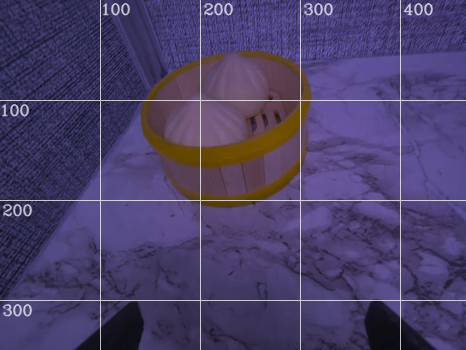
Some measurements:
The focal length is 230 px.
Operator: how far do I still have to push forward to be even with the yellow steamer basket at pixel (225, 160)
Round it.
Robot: 10 cm
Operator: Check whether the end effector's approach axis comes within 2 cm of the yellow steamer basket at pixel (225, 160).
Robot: No
